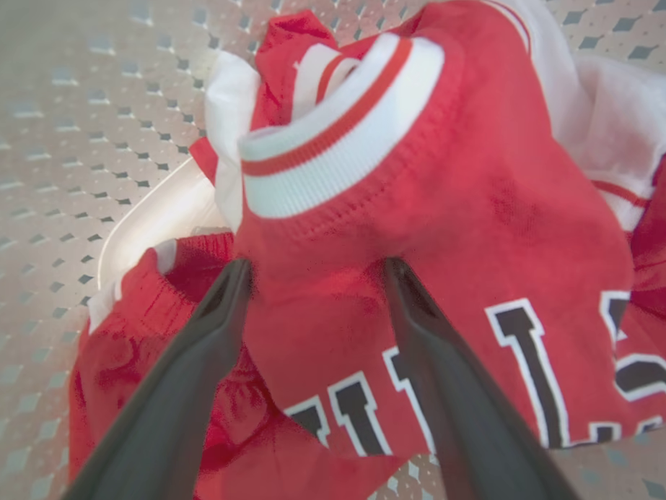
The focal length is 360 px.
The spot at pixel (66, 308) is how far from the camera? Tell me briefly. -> Somewhere near 16.2 centimetres.
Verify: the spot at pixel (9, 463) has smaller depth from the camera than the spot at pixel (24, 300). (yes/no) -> yes
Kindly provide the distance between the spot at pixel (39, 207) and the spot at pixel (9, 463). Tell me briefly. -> Looks like 9.1 centimetres.
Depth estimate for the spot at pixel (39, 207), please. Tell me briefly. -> The depth is 13.3 centimetres.
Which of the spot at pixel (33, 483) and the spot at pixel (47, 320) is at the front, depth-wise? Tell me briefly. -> The spot at pixel (33, 483), by the look of it.
